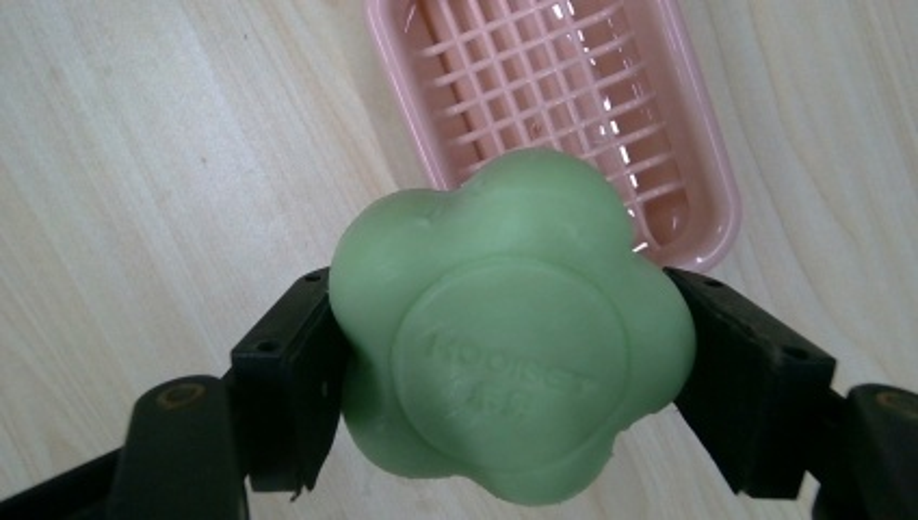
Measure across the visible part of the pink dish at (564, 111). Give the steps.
True size ≈ 8.8 cm
Opposite edges: (414, 135), (717, 135)
Size in pixels = 717 - 414 = 303 px
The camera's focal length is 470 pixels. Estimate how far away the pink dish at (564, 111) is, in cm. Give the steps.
Depth = focal length · true size / size in pixels = 470 · 8.8 / 303 = 13.7 cm
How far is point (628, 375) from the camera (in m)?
0.07
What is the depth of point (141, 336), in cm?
17.4
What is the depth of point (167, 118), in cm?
16.6
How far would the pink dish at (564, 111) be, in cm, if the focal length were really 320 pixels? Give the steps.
Depth = focal length · true size / size in pixels = 320 · 8.8 / 303 = 9.3 cm
